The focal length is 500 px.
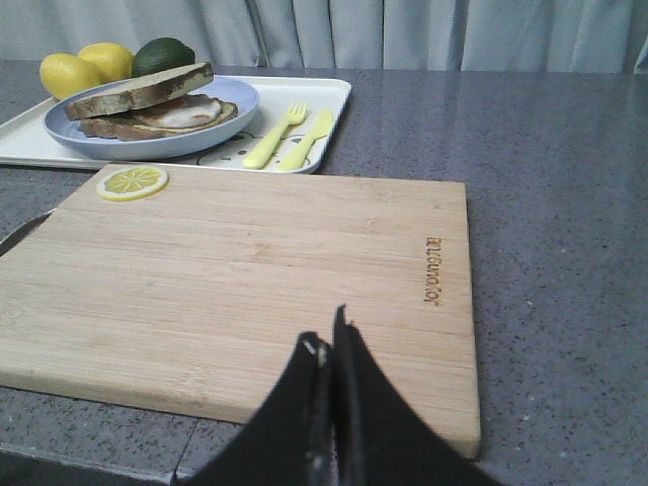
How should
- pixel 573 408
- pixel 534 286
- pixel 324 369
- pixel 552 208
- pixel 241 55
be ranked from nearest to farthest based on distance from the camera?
1. pixel 324 369
2. pixel 573 408
3. pixel 534 286
4. pixel 552 208
5. pixel 241 55

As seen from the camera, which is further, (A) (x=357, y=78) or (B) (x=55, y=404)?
(A) (x=357, y=78)

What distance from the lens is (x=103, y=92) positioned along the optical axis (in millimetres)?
515

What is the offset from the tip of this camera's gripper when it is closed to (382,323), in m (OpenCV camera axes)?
(0.033, 0.022, 0.173)

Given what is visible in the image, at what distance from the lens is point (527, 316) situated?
1.025ft

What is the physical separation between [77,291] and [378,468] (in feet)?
1.012

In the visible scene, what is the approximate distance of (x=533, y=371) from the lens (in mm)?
278

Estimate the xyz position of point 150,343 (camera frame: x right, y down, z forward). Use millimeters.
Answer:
(-97, 64, 286)

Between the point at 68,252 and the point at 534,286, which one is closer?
the point at 534,286

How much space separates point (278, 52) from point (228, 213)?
17.43 inches

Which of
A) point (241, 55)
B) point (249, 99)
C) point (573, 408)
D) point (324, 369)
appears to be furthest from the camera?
point (241, 55)

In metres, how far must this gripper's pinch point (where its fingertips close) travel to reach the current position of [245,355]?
0.168

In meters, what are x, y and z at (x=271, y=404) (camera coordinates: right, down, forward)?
(-0.008, 0.028, 0.082)

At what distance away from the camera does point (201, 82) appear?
511 mm

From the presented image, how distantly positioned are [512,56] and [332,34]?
254 millimetres

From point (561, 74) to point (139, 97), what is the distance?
21.56 inches

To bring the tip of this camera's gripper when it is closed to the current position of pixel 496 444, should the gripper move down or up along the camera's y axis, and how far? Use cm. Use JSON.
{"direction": "down", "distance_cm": 7.1}

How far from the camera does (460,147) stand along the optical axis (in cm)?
51.3

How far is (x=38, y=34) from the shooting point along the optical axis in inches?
32.34

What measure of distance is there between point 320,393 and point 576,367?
0.245 metres

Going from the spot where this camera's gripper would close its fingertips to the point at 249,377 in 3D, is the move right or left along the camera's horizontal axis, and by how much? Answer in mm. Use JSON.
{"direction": "left", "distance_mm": 40}

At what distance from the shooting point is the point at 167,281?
0.329 m

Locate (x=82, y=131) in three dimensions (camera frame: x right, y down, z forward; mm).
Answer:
(-253, -106, 533)

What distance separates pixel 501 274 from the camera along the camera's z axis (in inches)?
13.63

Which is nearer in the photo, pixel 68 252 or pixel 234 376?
pixel 234 376

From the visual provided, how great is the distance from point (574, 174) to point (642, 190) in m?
0.054

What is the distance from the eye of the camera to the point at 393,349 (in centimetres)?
27.3
